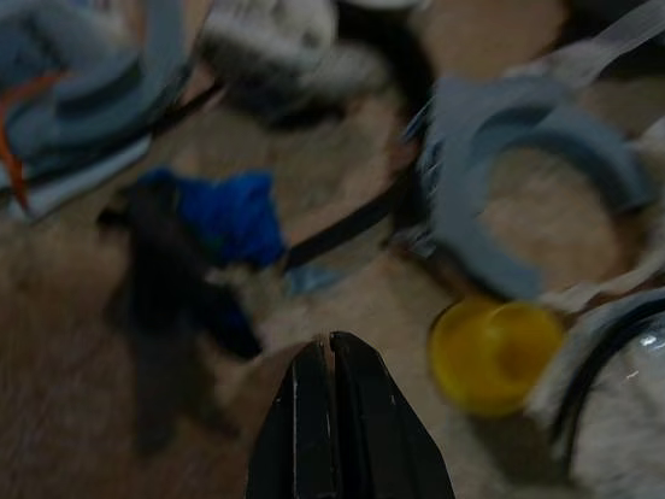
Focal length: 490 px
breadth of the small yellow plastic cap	1.0 inches
